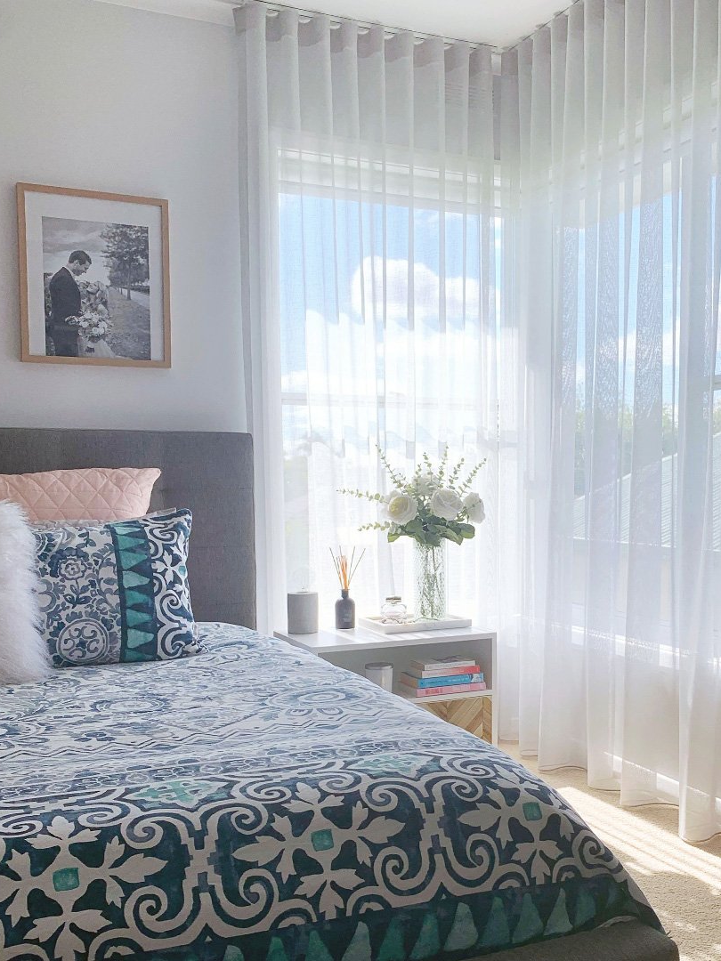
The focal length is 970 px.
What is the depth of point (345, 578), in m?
3.367
